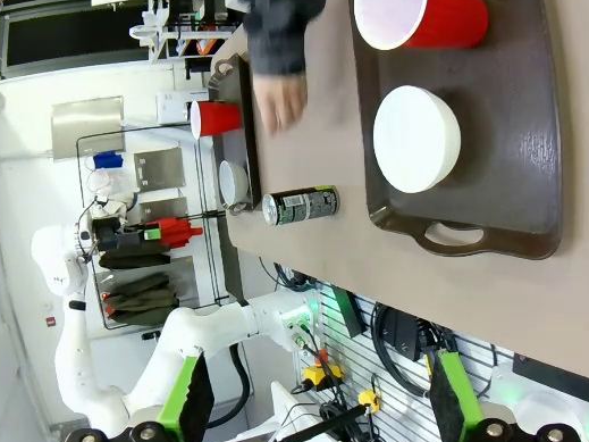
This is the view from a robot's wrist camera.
depth check: point <314, 156> beyond point <267, 360>? Return a boolean.
false
depth check: point <115, 277> beyond point <370, 419>? Return a boolean.
true
depth check: point <308, 141> beyond point <131, 348>? Return a boolean.
false
What distance separates point <267, 360> from point <131, 348>? Answer in m.
1.73
Find the real distance, not the image one, between point <156, 163> and point <308, 141>. Answer in m.
3.82
